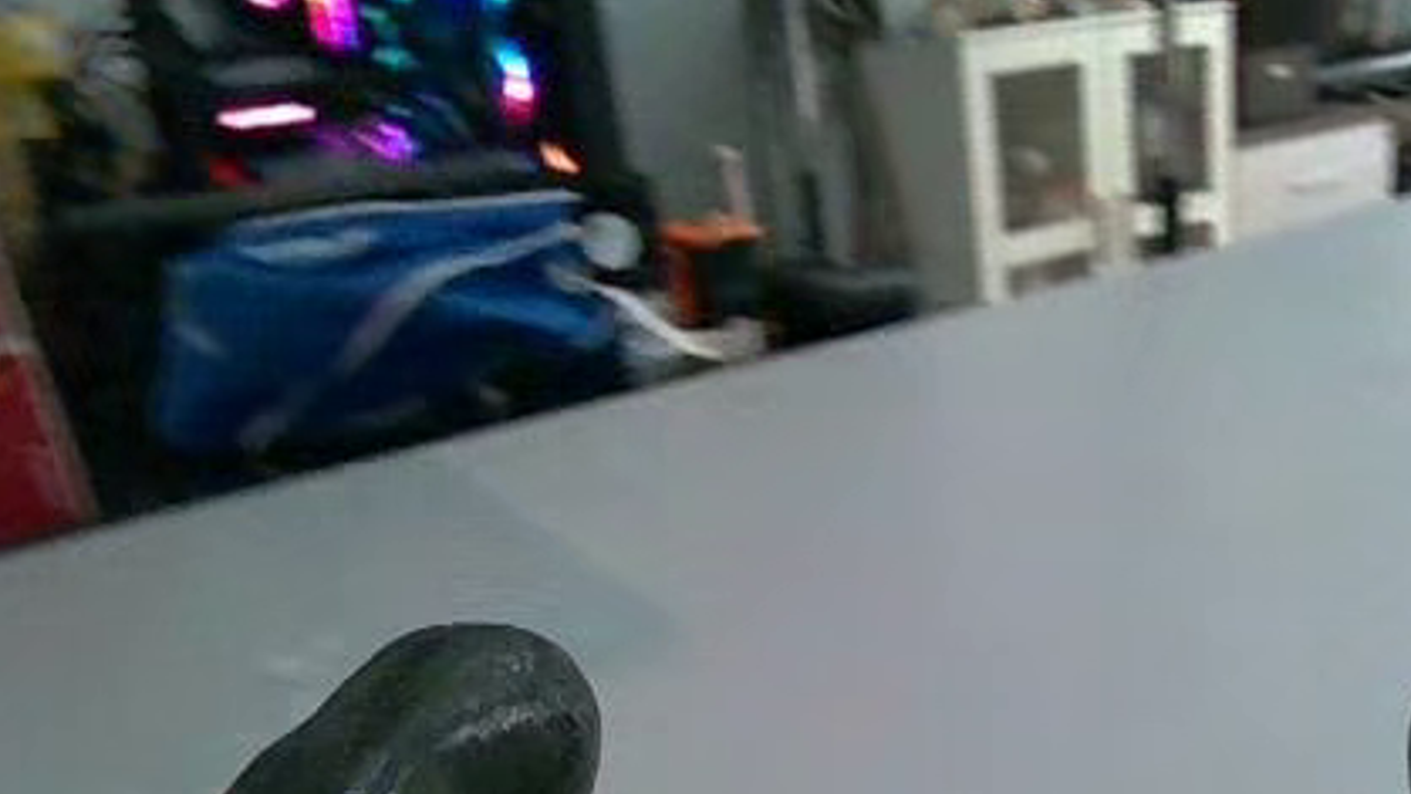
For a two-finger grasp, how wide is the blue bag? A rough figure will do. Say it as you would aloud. Fourteen centimetres
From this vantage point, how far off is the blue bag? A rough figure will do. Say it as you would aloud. Eighty-six centimetres
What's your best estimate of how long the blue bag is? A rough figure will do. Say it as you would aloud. Twenty-seven centimetres
